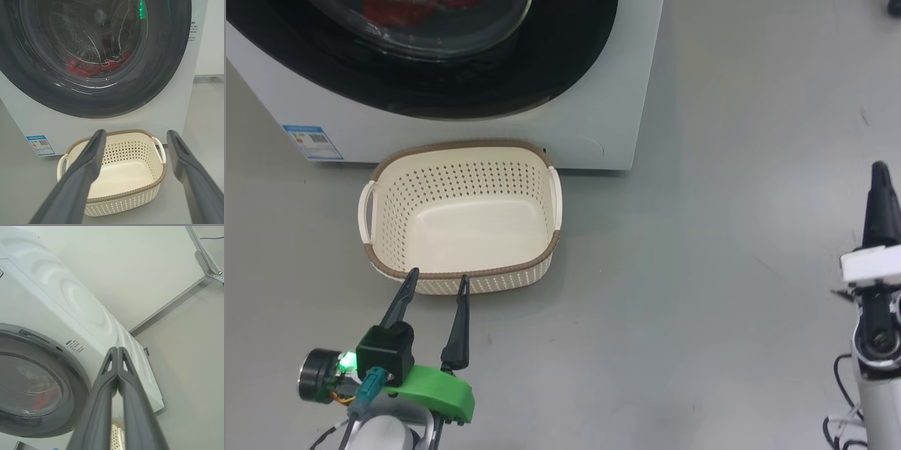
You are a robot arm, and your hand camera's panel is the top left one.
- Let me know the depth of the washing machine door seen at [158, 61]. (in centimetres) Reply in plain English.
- Roughly 39.4 centimeters.
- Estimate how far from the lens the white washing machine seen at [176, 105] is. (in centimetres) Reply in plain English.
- Depth: 49.8 centimeters.
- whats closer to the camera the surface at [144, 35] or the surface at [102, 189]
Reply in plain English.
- The surface at [144, 35], it seems.
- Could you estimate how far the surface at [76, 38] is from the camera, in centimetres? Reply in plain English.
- About 47.6 centimeters from the camera.
